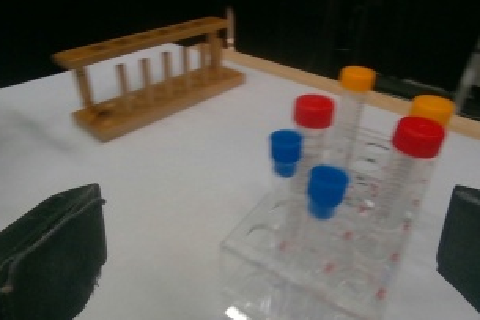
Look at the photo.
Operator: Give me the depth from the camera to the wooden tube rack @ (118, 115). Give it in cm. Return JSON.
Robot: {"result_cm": 40.2}
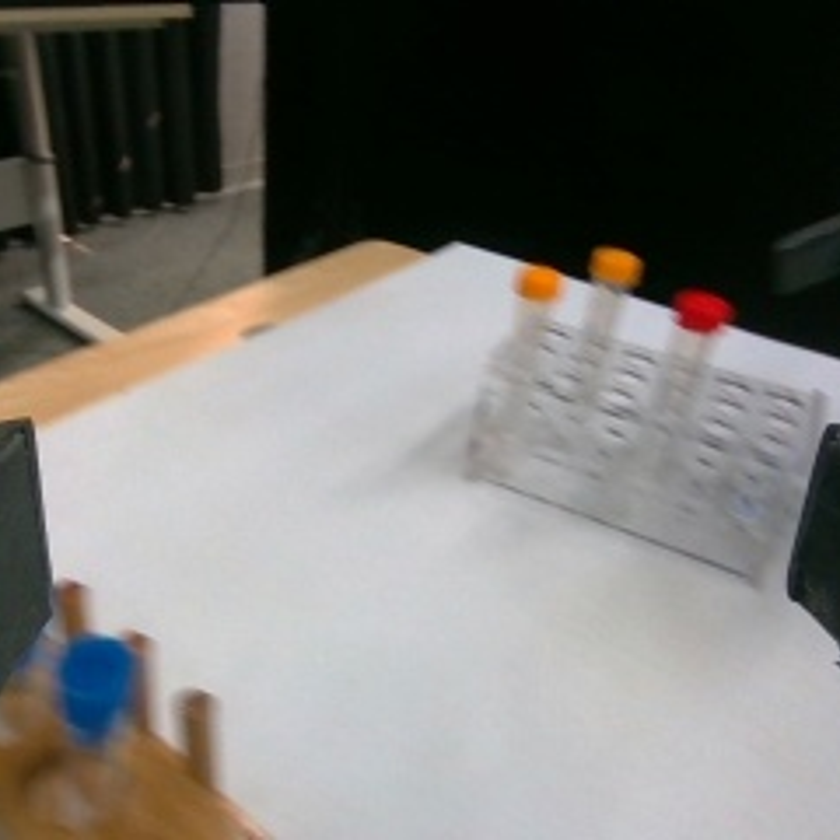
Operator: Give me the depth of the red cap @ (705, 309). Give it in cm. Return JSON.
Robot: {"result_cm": 32.9}
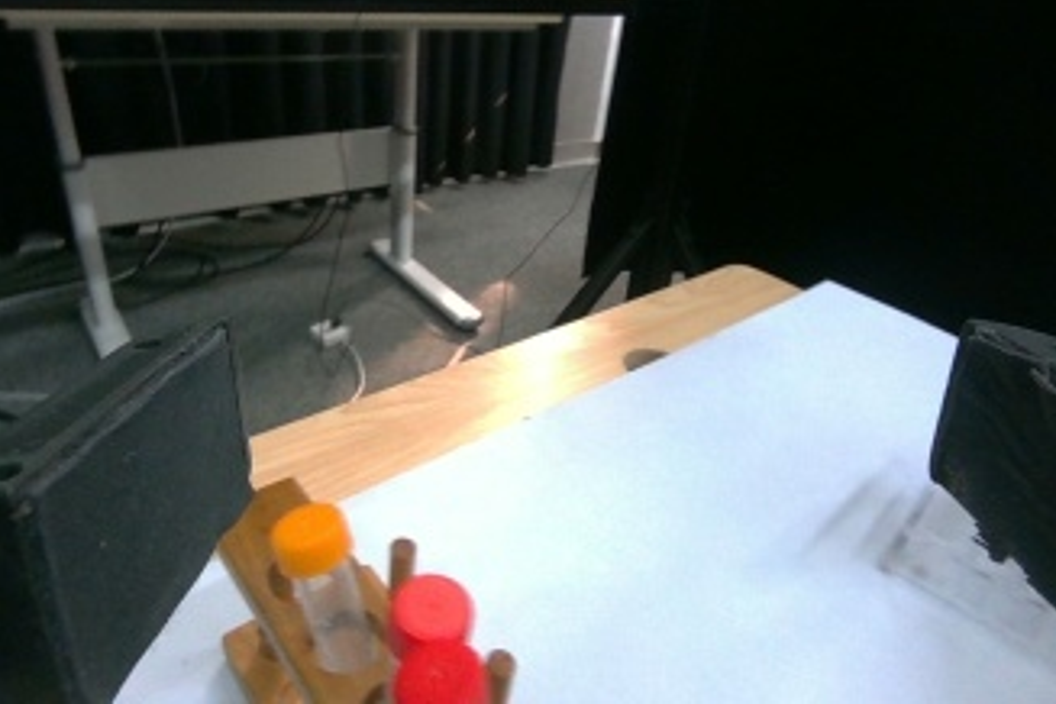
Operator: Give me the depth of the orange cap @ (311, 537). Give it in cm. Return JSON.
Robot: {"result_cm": 19.3}
